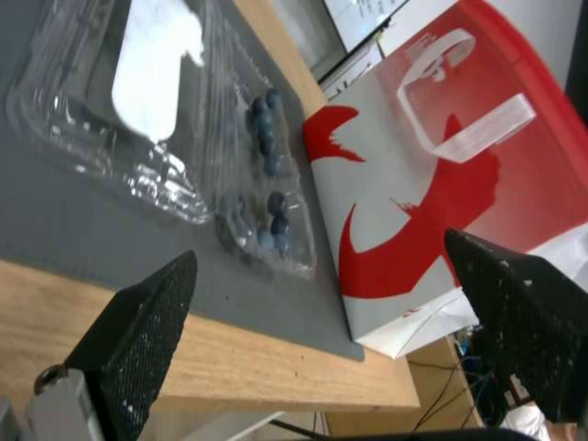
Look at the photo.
<question>Estimate depth: the spot at pixel column 108, row 379.</question>
<answer>Around 0.064 m</answer>
<question>Looking at this photo, would you say the spot at pixel column 539, row 120 is nearer to the camera than the spot at pixel column 240, row 198?</question>
<answer>Nope</answer>
<question>Give the range difference of the spot at pixel column 212, row 214 relative to the spot at pixel column 42, row 252.</question>
<answer>Around 0.093 m</answer>
<question>what depth is the spot at pixel column 22, row 354 at</question>
<answer>Around 0.097 m</answer>
<question>What's the distance to the spot at pixel column 473, row 242 from the camera position?</question>
<answer>Around 0.101 m</answer>
